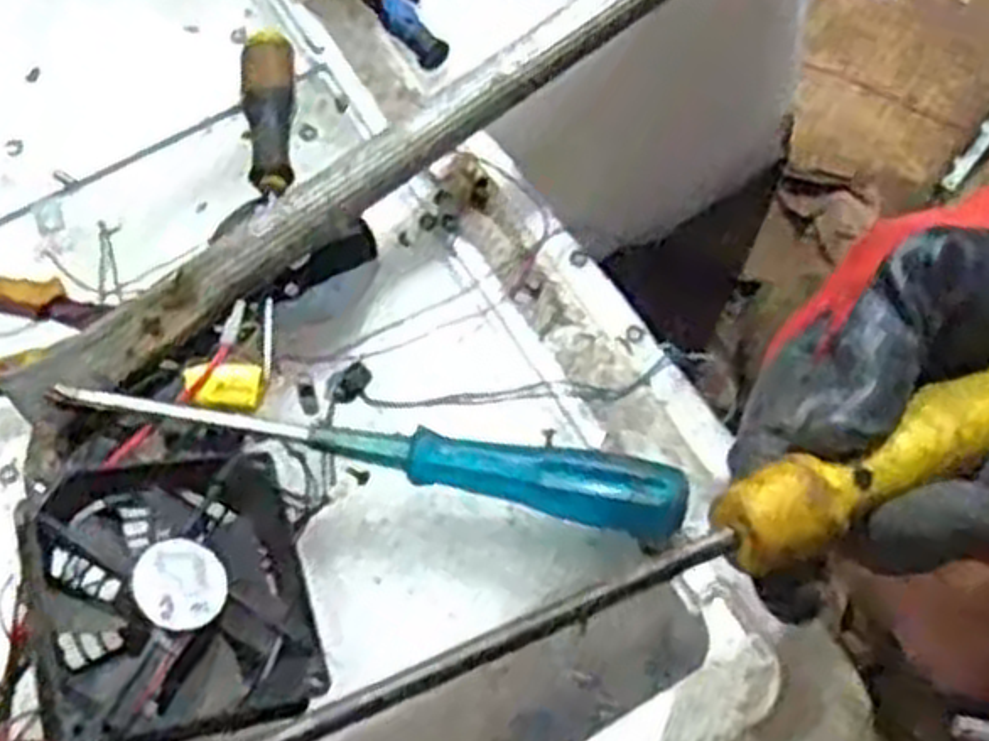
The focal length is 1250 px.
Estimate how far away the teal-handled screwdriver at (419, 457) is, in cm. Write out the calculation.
Opposite edges: (65, 389), (676, 534)
Actual size across the view ≈ 24.4 cm
Apparent size = √((676 - 65)² + (534 - 389)²) = 628 px
Depth = focal length · actual size / apparent size = 1250 · 24.4 / 628 = 48.6 cm
